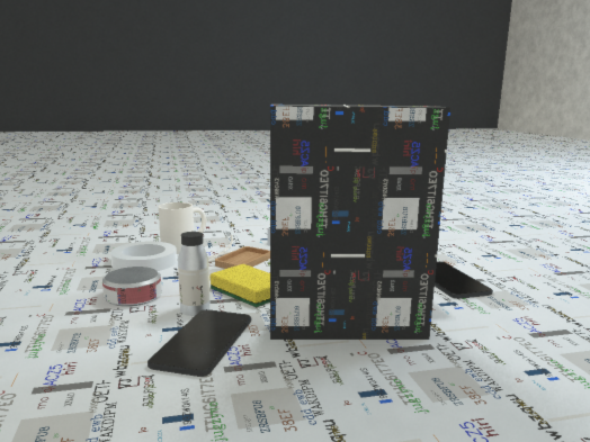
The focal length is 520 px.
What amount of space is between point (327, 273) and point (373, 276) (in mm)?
57

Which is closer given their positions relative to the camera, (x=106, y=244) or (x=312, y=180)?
(x=312, y=180)

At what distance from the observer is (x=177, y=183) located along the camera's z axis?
1.747m

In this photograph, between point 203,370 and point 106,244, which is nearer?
point 203,370

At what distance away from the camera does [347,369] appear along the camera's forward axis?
0.594 meters

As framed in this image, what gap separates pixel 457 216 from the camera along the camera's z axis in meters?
1.338

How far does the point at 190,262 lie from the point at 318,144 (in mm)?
247

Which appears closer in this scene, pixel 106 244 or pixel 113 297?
pixel 113 297

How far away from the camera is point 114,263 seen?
35.98 inches

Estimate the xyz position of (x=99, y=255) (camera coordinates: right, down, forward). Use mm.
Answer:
(-370, 66, 990)

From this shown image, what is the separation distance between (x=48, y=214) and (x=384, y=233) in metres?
0.991

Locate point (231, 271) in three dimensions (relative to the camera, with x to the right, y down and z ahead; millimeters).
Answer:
(-102, 81, 837)

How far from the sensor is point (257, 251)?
1008mm

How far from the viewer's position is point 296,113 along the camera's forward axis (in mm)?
595

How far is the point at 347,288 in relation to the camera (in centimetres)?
64.8

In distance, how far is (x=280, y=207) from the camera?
621mm

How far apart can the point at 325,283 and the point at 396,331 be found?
0.112 meters
